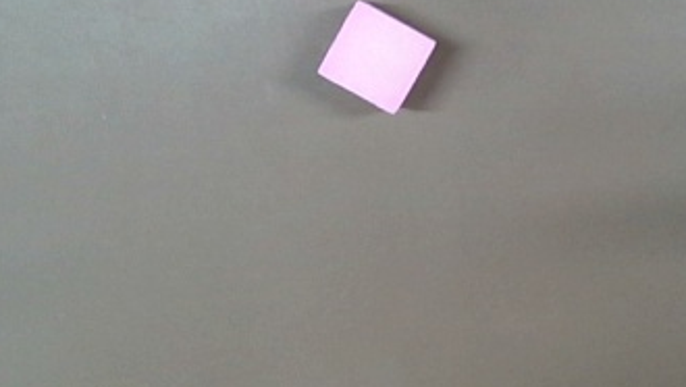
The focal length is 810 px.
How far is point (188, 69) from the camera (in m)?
0.632
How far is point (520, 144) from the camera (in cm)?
63.8
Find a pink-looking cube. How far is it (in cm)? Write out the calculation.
Location: (377, 55)
Opposite edges: (337, 35), (415, 78)
Apparent size = √((415 − 337)² + (78 − 35)²) = 89 px
Real size ≈ 6.3 cm
Distance = focal length × real size / apparent size = 810 × 6.3 / 89 = 57.3 cm
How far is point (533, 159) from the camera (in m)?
0.640
